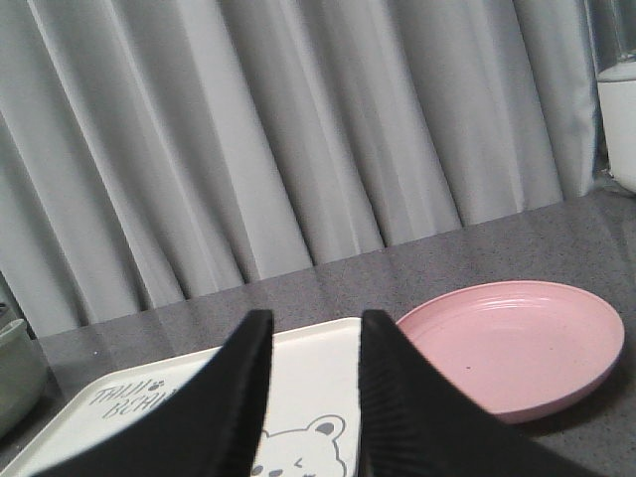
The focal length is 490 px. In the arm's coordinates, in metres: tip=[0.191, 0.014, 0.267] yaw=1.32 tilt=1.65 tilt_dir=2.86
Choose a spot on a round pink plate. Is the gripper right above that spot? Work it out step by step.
Round pink plate: pixel (527, 348)
Going straight down, the gripper lands: below the picture
Error right in the picture ≈ 0.122 m
Error up in the picture ≈ 0.270 m
Picture right, in the arm's axes = (cos(yaw), sin(yaw)) = (cos(1.32), sin(1.32)) = (0.248, 0.969)
Picture up, in the arm's axes = (-sin(yaw), cos(yaw)) = (-0.969, 0.248)
Move = error right × picture right + error up × picture up = 0.122 × (0.248, 0.969) + 0.270 × (-0.969, 0.248) = (-0.231, 0.185) m
Goal = tip + move = (0.191, 0.014) + (-0.231, 0.185) = (-0.040, 0.199) m
Length of the move = √((-0.231)² + 0.185²) = 0.296 m
Lined up (within 0.02 m)? 0.296 ≥ 0.02, so no
